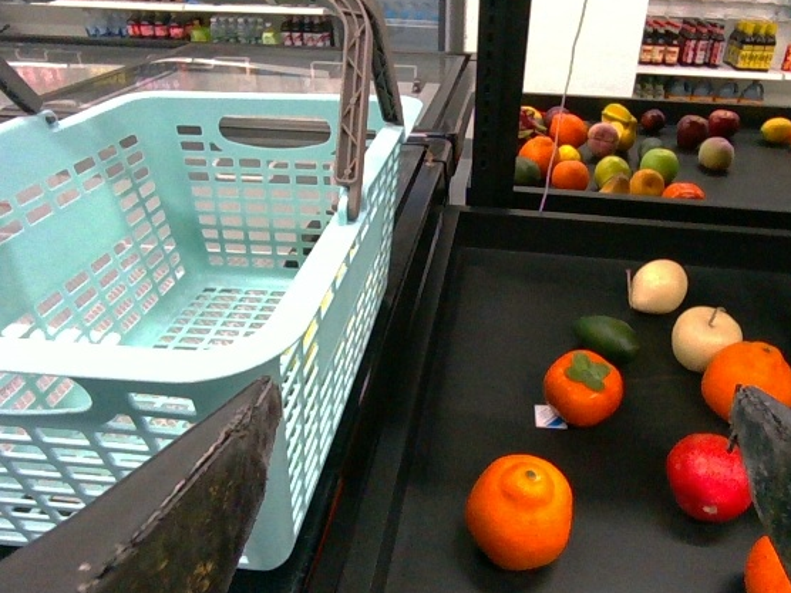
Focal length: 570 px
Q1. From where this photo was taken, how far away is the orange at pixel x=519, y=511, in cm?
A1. 45.5 centimeters

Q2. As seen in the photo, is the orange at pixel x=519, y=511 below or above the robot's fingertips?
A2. below

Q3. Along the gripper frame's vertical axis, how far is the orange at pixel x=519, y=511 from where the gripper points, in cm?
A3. 31.9 centimeters down

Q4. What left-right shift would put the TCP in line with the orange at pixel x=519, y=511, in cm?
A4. 4.4 centimeters right

